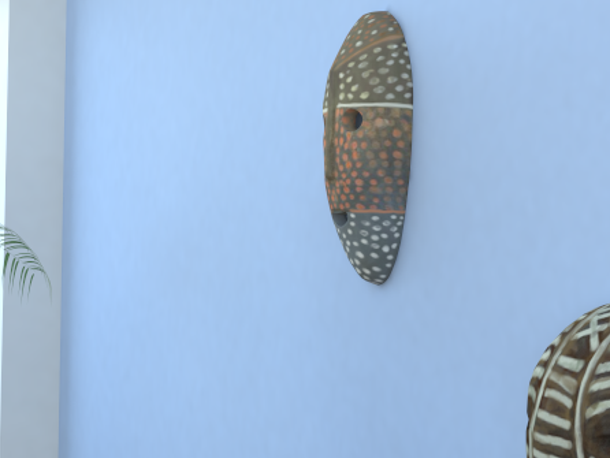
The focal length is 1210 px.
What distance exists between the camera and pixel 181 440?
3.33 metres

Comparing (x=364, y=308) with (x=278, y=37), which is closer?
(x=364, y=308)

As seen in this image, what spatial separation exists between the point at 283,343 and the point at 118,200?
125 centimetres

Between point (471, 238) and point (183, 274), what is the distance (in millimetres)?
1379

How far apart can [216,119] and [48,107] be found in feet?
4.68

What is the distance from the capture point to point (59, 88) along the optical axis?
4.40 meters

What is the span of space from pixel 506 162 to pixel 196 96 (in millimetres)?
1434

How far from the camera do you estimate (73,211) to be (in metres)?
4.28

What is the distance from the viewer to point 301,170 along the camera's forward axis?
8.85 ft

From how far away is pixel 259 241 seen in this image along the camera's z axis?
2894 mm

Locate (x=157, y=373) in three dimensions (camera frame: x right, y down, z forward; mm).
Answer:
(-412, 408, 3497)

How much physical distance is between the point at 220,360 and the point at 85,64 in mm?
1512

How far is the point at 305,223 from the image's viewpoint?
2676 mm

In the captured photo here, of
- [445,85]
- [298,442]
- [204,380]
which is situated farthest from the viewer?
[204,380]

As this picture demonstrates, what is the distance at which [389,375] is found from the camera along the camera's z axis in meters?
2.34

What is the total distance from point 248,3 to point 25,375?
192 cm

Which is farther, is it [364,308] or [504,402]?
[364,308]

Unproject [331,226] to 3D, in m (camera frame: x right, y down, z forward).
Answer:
(0.06, -0.01, 2.57)

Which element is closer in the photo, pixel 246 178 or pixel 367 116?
pixel 367 116

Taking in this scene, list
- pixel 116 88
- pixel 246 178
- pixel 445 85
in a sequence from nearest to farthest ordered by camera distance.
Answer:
1. pixel 445 85
2. pixel 246 178
3. pixel 116 88

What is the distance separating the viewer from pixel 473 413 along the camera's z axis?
6.85ft

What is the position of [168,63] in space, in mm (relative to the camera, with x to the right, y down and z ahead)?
(-383, -469, 3465)

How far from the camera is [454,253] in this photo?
2145mm
